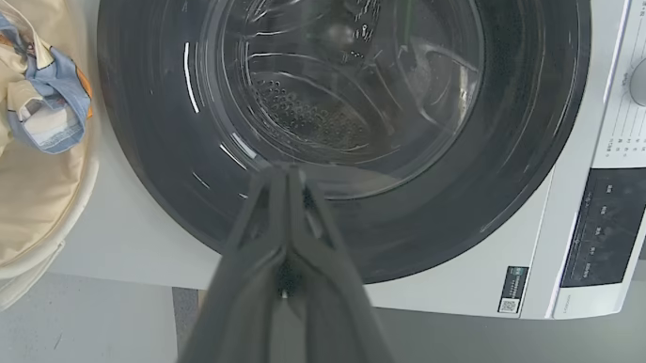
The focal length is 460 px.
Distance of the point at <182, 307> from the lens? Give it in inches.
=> 57.1 inches
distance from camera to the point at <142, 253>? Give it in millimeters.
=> 599 millimeters
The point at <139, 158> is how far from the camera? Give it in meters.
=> 0.494 meters
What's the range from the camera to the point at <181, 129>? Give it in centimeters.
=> 49.3 centimeters
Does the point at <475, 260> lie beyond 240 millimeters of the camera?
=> yes
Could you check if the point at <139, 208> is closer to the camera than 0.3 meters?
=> no
